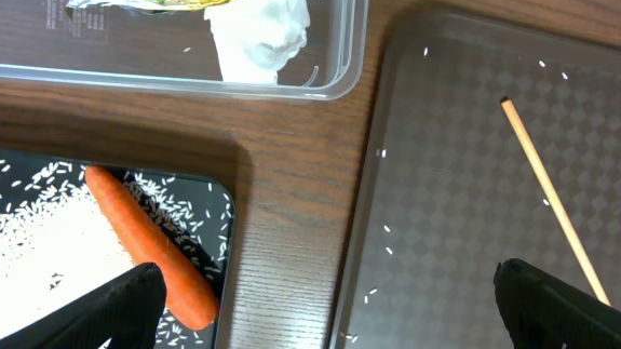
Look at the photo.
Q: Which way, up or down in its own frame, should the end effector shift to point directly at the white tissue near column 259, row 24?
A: Shift up.
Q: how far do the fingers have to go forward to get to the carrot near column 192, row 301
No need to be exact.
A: Around 10 centimetres to go.
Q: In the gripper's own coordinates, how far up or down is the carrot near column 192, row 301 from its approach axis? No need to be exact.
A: Shift 13 centimetres down.
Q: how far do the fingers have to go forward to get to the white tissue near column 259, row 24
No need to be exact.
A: Around 19 centimetres to go.
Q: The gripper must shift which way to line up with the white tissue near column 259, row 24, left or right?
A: Going by the photo, left.
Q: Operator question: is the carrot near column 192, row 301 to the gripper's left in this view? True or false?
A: True
